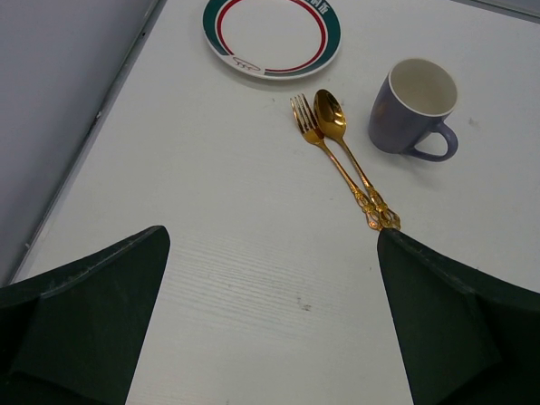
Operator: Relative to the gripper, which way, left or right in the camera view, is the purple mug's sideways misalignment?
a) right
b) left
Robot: a)
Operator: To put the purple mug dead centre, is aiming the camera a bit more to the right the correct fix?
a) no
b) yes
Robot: b)
